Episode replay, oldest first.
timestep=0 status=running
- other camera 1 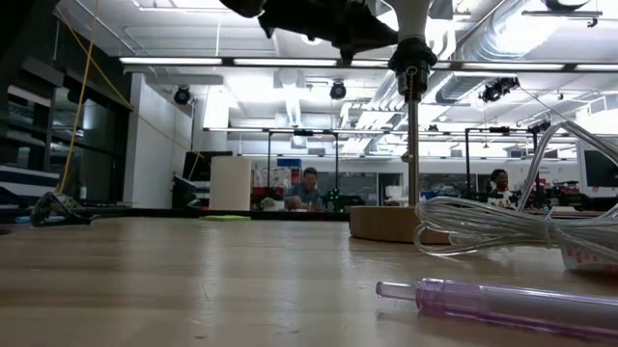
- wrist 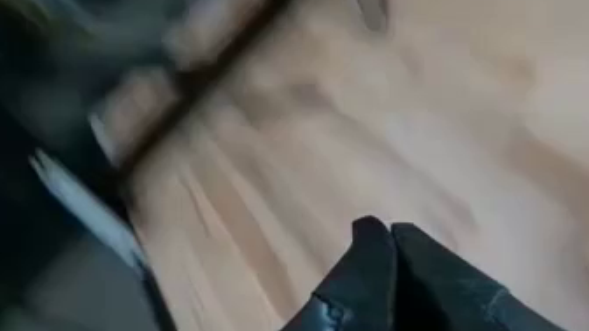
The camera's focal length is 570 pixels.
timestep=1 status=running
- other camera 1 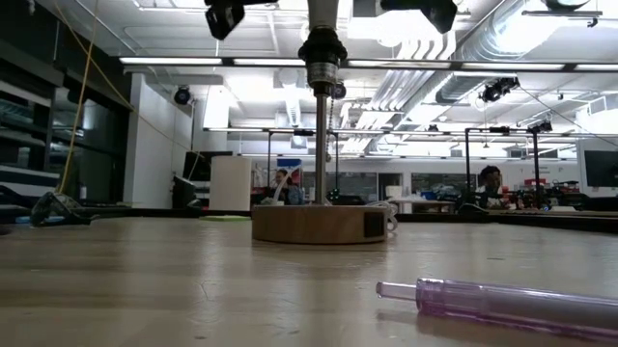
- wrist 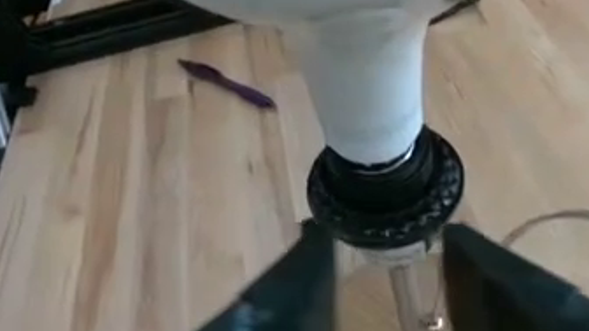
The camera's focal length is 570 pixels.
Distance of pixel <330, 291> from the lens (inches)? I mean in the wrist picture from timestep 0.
approximately 3.0 in
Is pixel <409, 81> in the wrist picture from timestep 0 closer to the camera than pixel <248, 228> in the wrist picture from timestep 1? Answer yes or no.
no
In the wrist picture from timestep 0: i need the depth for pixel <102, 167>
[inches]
approximately 28.5 in
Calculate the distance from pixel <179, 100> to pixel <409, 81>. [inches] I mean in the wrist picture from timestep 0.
approximately 13.1 in
